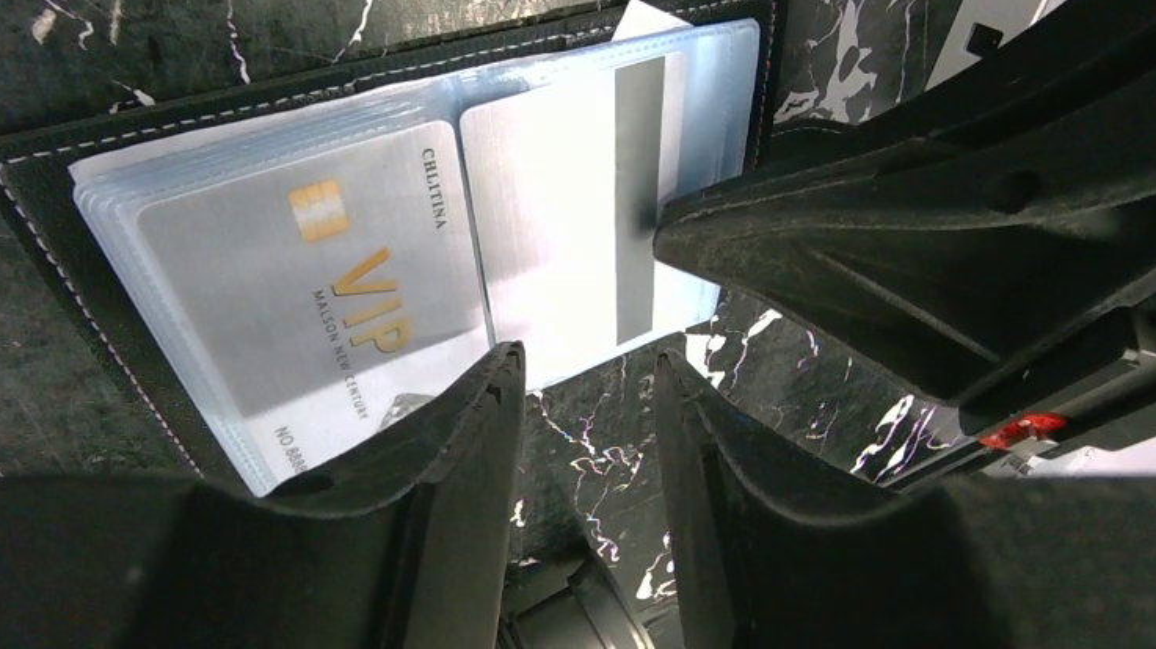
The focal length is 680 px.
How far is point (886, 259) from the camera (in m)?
0.146
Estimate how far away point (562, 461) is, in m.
0.234
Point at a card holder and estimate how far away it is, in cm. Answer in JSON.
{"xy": [29, 159], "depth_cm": 10.7}
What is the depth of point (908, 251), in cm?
14.2
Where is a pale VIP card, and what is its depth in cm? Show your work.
Location: (316, 253)
Opposite edges: (191, 349), (476, 261)
Size in pixels = √((476 − 191)² + (349 − 261)²) = 298 px
True size ≈ 5.6 cm
Distance from the camera = focal length × true size / size in pixels = 680 × 5.6 / 298 = 12.8 cm
